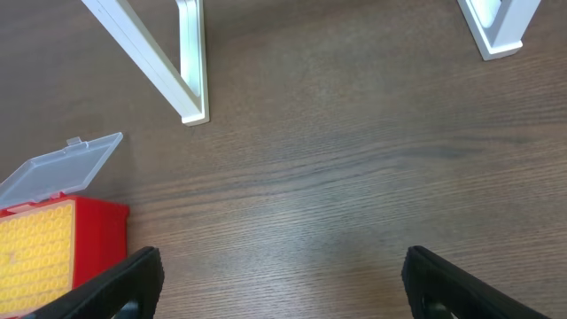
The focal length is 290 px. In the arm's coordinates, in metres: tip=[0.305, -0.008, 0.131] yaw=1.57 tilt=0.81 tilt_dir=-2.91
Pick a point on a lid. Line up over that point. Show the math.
Lid: pixel (62, 171)
Where the gripper would land: (325, 250)
Error right in the image ≈ -0.286 m
Error up in the image ≈ 0.074 m
Image right, in the arm's axes = (cos(yaw), sin(yaw)) = (cos(1.57), sin(1.57)) = (0.001, 1.000)
Image up, in the arm's axes = (-sin(yaw), cos(yaw)) = (-1.000, 0.001)
Move = error right × image right + error up × image up = -0.286 × (0.001, 1.000) + 0.074 × (-1.000, 0.001) = (-0.074, -0.286) m
Goal = tip + move = (0.305, -0.008) + (-0.074, -0.286) = (0.231, -0.294) m
Length of the move = √((-0.074)² + (-0.286)²) = 0.295 m
Lined up already (within 0.02 m)? 0.295 ≥ 0.02, so no
